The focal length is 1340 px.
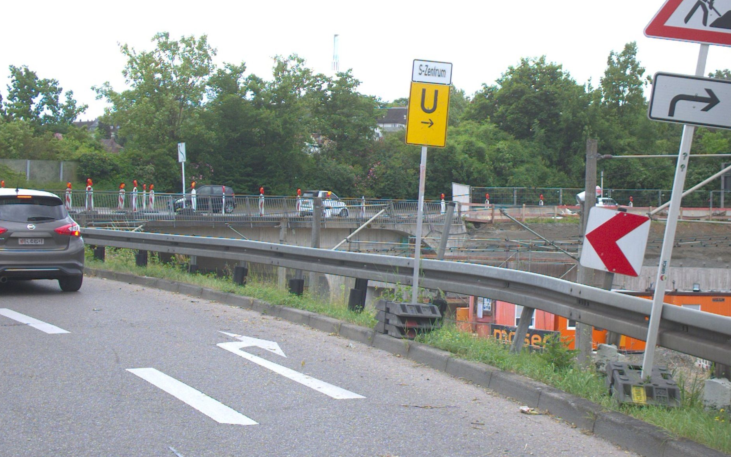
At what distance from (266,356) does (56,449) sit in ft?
15.6

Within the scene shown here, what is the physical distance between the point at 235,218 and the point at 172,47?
67.7 feet

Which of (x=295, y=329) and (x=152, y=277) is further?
(x=152, y=277)

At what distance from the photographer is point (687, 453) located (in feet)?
24.2

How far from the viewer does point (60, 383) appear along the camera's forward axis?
10746 mm

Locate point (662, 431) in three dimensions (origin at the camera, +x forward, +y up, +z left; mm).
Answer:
(7786, -1168, -1722)

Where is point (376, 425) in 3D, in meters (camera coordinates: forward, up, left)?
(8.92, -1.30, -0.07)

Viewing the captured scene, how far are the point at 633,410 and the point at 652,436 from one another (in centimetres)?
92

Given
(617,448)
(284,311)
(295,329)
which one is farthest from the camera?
(284,311)

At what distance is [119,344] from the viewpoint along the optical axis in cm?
1345

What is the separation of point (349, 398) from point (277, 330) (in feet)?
16.1

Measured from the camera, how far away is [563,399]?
30.2ft

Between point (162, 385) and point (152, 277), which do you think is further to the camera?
point (152, 277)

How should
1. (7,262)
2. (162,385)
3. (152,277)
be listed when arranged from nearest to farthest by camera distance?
1. (162,385)
2. (7,262)
3. (152,277)

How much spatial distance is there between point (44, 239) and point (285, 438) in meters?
10.9

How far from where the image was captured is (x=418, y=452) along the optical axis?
8023 mm

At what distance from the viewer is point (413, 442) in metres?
8.25

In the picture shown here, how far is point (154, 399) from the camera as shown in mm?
9986

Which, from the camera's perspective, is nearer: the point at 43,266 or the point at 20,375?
the point at 20,375

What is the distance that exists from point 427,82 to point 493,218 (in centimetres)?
6251

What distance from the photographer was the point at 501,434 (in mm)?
8566

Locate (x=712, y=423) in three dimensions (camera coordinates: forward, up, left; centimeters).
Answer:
(785, -113, -203)

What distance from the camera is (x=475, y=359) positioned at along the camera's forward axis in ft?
37.6
